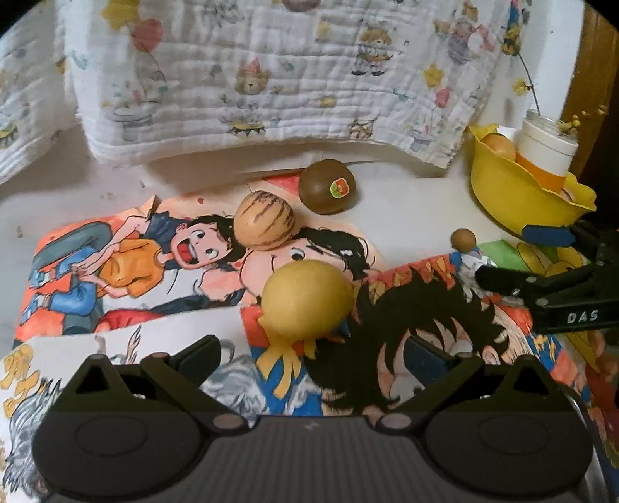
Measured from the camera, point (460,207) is 34.8 cm away.
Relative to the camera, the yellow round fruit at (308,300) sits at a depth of 17.4 cm.
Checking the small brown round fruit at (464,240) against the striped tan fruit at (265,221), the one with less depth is the striped tan fruit.
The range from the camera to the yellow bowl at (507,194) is 28.1 cm.
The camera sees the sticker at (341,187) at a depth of 28.1 cm.
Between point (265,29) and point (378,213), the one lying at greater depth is point (378,213).
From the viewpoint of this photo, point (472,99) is 26.8 cm away.
